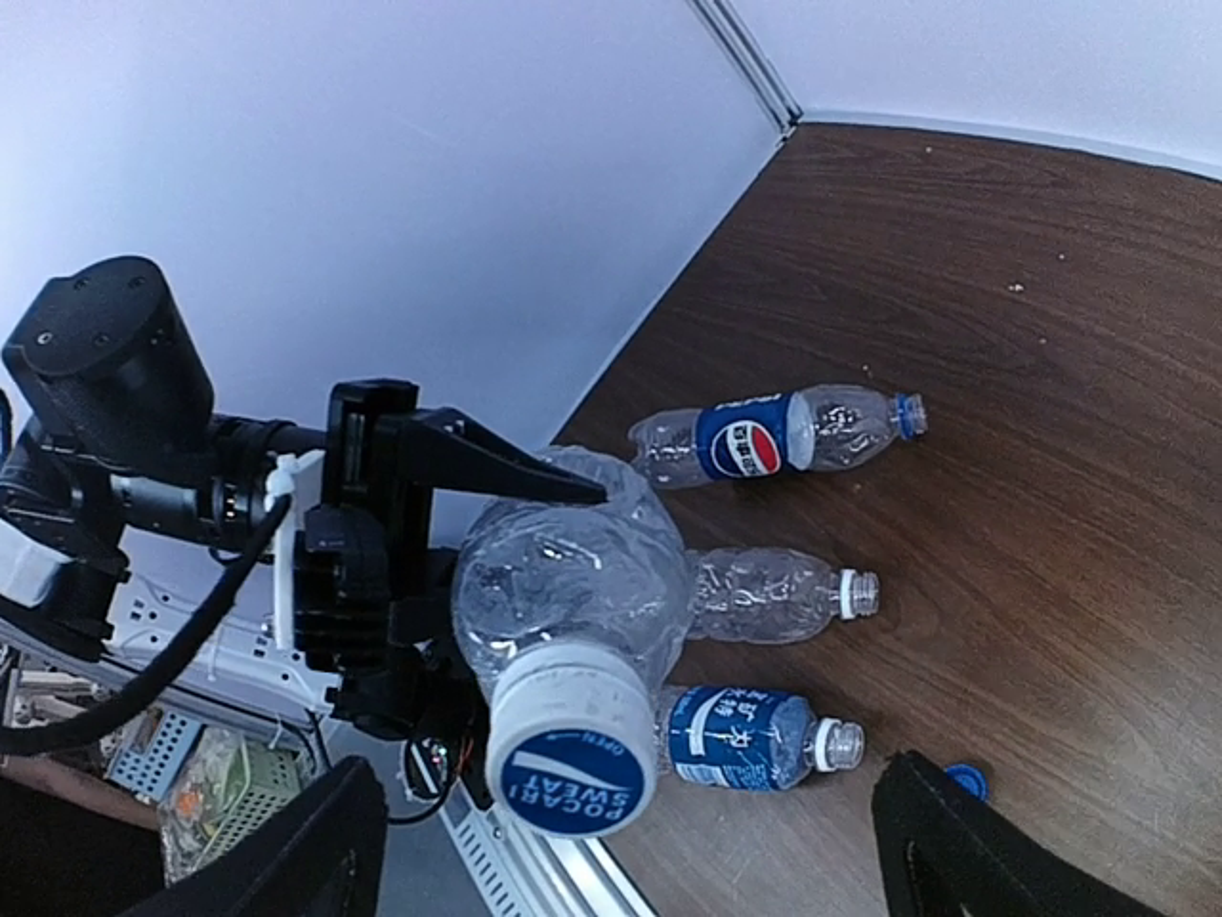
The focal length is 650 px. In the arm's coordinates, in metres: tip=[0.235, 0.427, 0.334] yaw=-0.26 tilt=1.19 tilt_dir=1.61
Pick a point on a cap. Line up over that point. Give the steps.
Cap: at (569, 744)
Spot straight below the gripper: (663, 807)
Offset right in the image: about -0.009 m
Offset up in the image: about 0.010 m
Image right, in the arm's axes = (cos(yaw), sin(yaw)) = (cos(-0.26), sin(-0.26)) = (0.966, -0.257)
Image up, in the arm's axes = (-sin(yaw), cos(yaw)) = (0.257, 0.966)
Move = offset right * image right + offset up * image up = -0.009 * (0.966, -0.257) + 0.010 * (0.257, 0.966) = (-0.006, 0.012) m
Goal = tip + move = (0.235, 0.427) + (-0.006, 0.012) = (0.229, 0.439) m
Length of the move = sqrt((-0.006)^2 + 0.012^2) = 0.013 m
Lined up before the move (within 0.02 m)? 0.013 < 0.02, so yes
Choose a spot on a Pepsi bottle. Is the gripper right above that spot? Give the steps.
Pepsi bottle: at (825, 428)
Spot straight below the gripper: (663, 807)
Offset right in the image: about -0.021 m, after correcting for the viewing angle (in raw pixels, the point is right of the landing spot)
Offset up in the image: about 0.272 m
Image right, in the arm's axes = (cos(yaw), sin(yaw)) = (cos(-0.26), sin(-0.26)) = (0.966, -0.257)
Image up, in the arm's axes = (-sin(yaw), cos(yaw)) = (0.257, 0.966)
Move = offset right * image right + offset up * image up = -0.021 * (0.966, -0.257) + 0.272 * (0.257, 0.966) = (0.050, 0.268) m
Goal = tip + move = (0.235, 0.427) + (0.050, 0.268) = (0.285, 0.695) m
Length of the move = sqrt(0.050^2 + 0.268^2) = 0.273 m
Lined up (within 0.02 m)? 0.273 >= 0.02, so no
